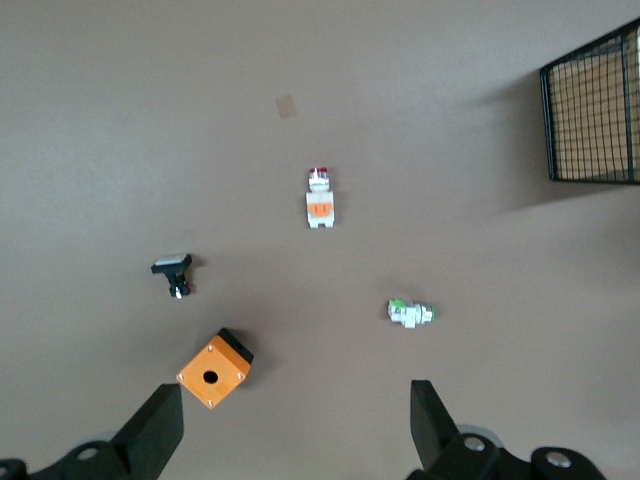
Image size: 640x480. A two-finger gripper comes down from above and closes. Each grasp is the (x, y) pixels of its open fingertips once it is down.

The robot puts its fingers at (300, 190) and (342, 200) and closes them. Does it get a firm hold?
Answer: Yes

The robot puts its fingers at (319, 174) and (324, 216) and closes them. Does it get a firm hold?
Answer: No

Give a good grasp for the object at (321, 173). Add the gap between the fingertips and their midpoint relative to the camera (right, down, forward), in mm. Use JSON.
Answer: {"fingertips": [[301, 197], [339, 196]], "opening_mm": 55, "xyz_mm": [-4, -68, 557]}

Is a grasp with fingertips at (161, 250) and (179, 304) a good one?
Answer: Yes

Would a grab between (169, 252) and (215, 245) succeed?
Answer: No

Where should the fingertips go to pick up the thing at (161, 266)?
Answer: [[151, 275], [201, 262]]

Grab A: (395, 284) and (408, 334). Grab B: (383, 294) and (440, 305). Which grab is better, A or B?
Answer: A

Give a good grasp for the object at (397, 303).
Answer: [[399, 326], [417, 294]]

